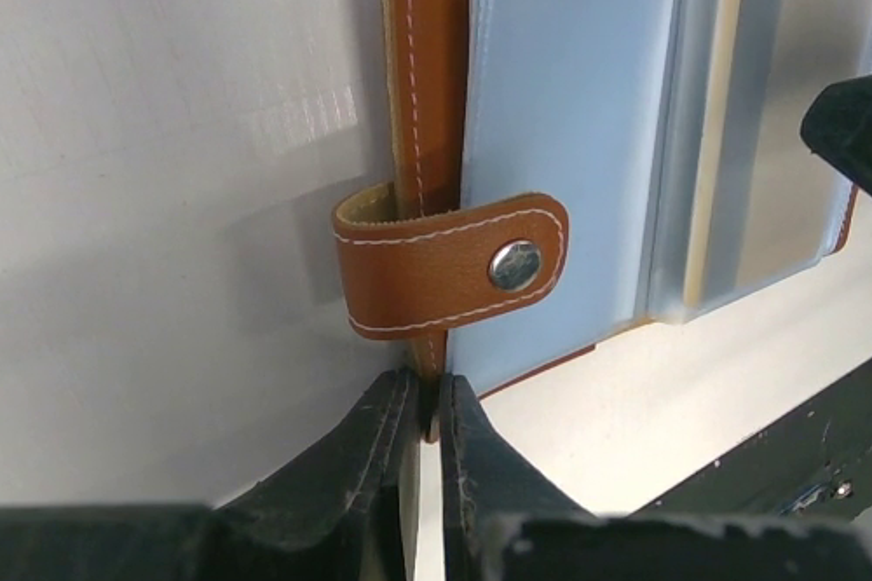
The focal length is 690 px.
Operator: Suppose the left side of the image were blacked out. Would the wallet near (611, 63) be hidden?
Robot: no
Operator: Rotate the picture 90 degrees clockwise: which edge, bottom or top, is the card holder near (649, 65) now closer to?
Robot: bottom
